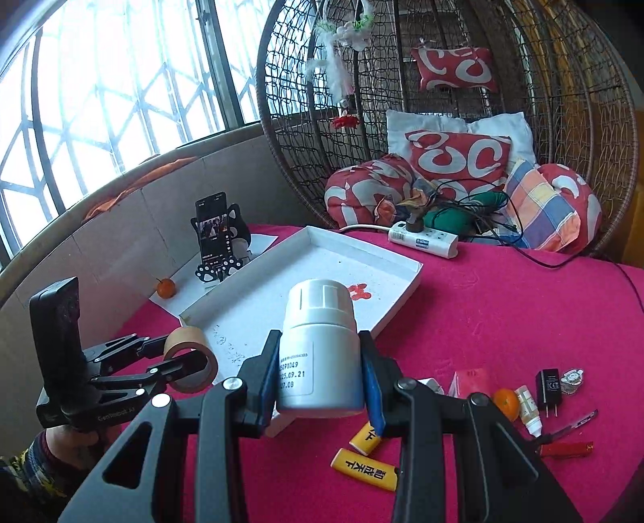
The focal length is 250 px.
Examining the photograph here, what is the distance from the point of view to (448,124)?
725 mm

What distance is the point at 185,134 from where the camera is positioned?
68.1cm

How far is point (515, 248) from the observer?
13.93 inches

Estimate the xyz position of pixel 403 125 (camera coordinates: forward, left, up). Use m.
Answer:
(0.765, -0.314, 0.543)

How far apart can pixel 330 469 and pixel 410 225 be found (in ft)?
1.281

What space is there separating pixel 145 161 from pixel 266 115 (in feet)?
1.129

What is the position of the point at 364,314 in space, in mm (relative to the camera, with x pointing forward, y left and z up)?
(336, -62, -58)

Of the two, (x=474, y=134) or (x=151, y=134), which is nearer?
(x=151, y=134)

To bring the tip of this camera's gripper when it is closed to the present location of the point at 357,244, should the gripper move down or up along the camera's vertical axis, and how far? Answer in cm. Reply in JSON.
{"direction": "up", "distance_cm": 8.3}

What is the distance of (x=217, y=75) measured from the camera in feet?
2.009

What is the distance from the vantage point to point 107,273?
393 millimetres

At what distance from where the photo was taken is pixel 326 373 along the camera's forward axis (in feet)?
0.266

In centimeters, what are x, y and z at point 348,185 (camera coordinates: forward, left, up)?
(54.7, -6.8, 20.0)

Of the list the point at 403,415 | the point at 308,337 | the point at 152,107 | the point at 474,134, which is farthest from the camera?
the point at 474,134

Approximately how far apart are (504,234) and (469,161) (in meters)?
0.355

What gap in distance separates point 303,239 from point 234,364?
27.6 cm

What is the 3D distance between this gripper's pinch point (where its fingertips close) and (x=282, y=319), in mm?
238

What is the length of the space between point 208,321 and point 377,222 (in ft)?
1.304

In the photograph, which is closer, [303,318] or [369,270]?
[303,318]

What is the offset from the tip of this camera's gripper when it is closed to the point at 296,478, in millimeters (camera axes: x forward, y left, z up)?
(50, 23, -165)

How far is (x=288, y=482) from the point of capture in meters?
0.175

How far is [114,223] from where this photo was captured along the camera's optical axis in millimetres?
395

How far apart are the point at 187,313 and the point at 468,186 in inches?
32.15

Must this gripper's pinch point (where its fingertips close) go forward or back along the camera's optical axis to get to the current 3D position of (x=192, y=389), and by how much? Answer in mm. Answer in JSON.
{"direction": "forward", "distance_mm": 49}

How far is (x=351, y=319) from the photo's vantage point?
102mm

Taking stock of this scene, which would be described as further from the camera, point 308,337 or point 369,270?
point 369,270

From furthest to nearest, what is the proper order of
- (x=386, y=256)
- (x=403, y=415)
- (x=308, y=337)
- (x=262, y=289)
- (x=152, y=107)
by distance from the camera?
(x=152, y=107)
(x=262, y=289)
(x=386, y=256)
(x=308, y=337)
(x=403, y=415)
